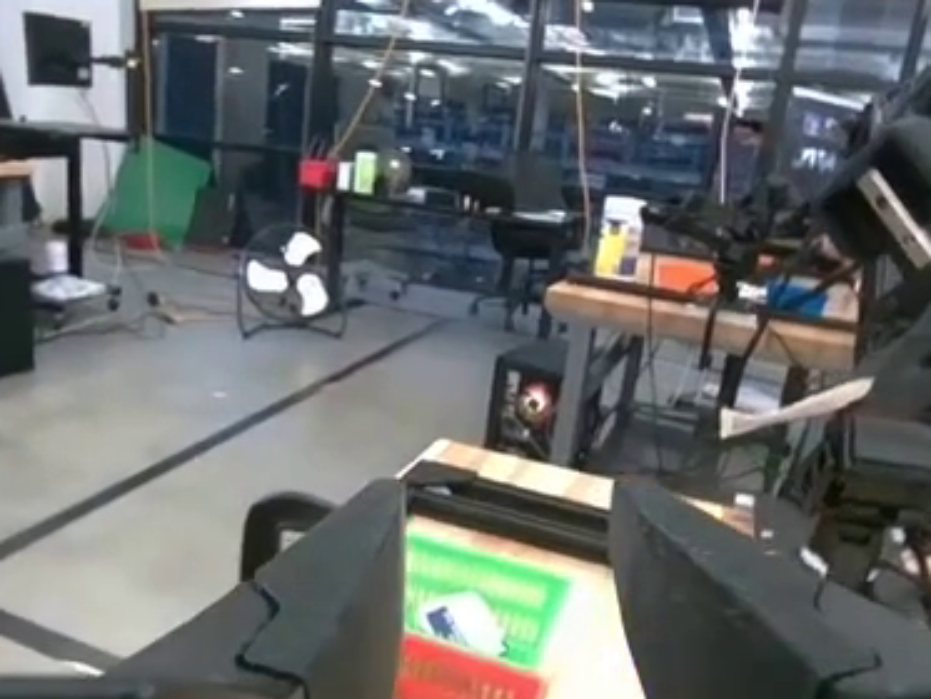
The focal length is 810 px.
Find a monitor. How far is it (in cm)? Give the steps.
Location: (61, 56)
Edge pixels: (57, 16), (57, 86)
Span in the image = 86 - 16 = 70 px
Real span ≈ 31.2 cm
Distance from the camera = focal length · real span / span in the image = 810 · 31.2 / 70 = 361.0 cm
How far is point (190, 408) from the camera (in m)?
3.32
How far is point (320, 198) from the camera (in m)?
4.68
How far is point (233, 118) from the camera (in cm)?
525.4
